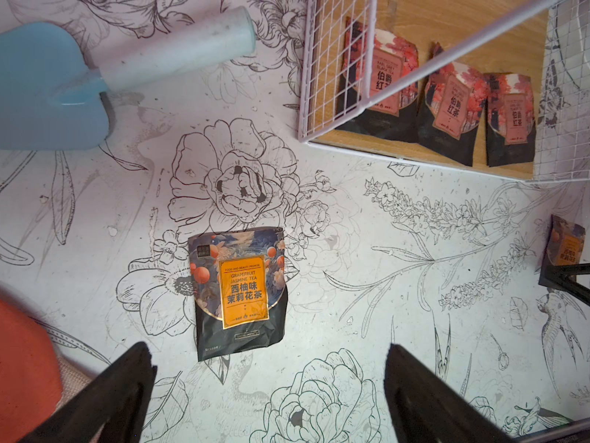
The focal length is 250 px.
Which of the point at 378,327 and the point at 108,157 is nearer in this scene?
the point at 108,157

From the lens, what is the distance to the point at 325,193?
22.7 cm

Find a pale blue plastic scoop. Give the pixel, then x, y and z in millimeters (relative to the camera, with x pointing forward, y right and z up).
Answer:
(15,88), at (132, -170, 76)

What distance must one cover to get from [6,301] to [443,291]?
1.229 ft

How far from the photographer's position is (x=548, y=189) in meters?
0.353

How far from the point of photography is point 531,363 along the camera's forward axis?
36.0 cm

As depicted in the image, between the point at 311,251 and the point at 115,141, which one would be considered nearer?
the point at 115,141

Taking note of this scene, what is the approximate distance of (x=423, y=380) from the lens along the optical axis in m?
0.079

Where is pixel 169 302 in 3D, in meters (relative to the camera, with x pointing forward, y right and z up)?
(0.180, -0.096, -0.057)

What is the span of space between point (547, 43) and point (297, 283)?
41.5 cm

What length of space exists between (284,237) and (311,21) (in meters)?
0.171

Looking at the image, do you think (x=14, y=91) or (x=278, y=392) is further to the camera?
(x=278, y=392)

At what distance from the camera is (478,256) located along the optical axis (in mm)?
310

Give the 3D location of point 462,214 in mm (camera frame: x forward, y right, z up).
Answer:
(296, 184, 8)

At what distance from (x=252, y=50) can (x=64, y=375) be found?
24.1 cm

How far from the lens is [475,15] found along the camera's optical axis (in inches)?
10.61

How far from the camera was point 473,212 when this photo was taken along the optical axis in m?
0.302

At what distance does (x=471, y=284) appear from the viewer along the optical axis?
30.8cm
